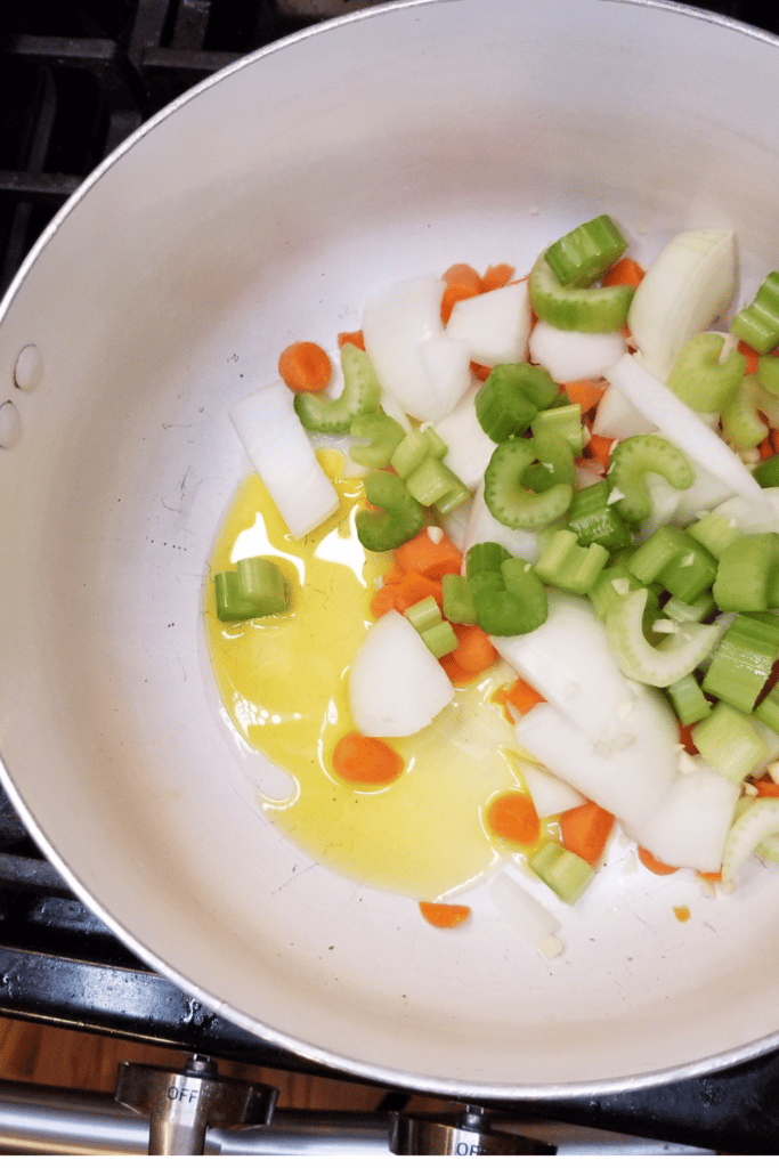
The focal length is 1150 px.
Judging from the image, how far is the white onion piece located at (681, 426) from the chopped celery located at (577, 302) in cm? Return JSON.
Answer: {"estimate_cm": 4.4}
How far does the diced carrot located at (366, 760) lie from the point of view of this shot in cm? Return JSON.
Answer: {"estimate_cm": 31.5}
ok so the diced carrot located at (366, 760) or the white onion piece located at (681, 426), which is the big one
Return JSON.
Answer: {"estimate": "white onion piece"}
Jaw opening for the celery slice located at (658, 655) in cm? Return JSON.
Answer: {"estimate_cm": 2.6}
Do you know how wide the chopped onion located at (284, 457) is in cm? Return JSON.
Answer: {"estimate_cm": 1.7}
